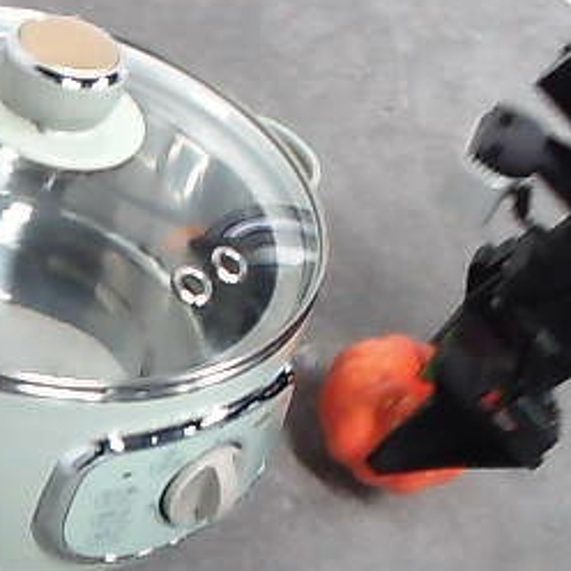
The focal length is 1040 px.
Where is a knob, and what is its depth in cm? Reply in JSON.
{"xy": [203, 491], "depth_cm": 40.3}
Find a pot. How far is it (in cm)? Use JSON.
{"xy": [19, 263], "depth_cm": 53.5}
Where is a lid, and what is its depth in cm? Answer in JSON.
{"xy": [141, 249], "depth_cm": 51.1}
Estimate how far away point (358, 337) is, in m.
0.631
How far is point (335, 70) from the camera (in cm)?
85.6
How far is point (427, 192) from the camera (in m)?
0.764
